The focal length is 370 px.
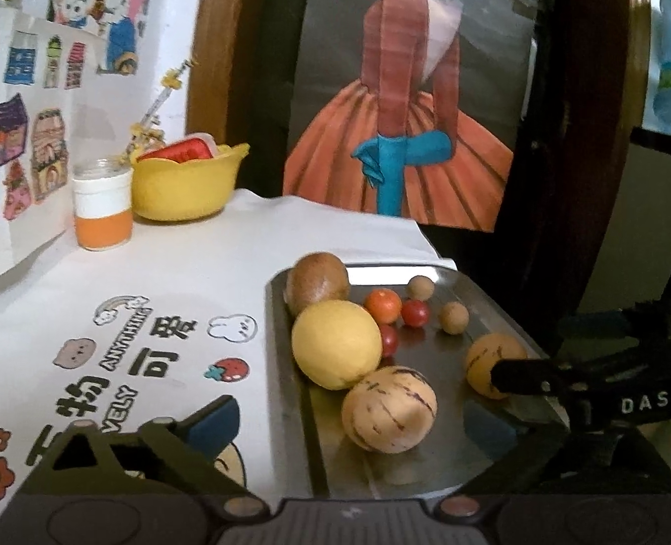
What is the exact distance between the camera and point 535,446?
0.07 metres

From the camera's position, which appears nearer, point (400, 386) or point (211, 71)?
point (400, 386)

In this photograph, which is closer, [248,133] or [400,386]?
[400,386]

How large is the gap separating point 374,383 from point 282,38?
32.78 inches

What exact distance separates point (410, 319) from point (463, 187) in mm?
739

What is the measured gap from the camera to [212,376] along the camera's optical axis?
0.23 meters

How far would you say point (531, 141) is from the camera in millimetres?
885

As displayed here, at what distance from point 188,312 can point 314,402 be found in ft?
0.49

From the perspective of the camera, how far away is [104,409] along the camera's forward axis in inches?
7.28

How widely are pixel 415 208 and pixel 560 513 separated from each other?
0.94 meters

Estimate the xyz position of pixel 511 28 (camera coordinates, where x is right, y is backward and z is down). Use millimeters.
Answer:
(452, -743, -671)

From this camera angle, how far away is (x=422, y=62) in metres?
0.78

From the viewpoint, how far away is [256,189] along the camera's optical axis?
889 millimetres

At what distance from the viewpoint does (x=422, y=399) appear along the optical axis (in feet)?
0.57

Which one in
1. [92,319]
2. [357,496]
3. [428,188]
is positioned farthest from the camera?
[428,188]

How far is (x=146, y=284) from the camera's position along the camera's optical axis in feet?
1.10

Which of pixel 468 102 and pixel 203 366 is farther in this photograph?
pixel 468 102

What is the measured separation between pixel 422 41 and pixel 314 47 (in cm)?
26.0

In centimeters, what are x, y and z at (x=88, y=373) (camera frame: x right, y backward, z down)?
(-17.5, -21.0, 6.5)

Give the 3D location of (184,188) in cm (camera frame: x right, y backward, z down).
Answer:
(-20.3, -45.9, -11.6)

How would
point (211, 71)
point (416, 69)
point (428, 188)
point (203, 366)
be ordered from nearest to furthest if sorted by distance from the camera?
point (203, 366) < point (211, 71) < point (416, 69) < point (428, 188)

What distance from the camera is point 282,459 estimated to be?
177 mm

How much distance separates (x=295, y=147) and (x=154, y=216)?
46.3cm
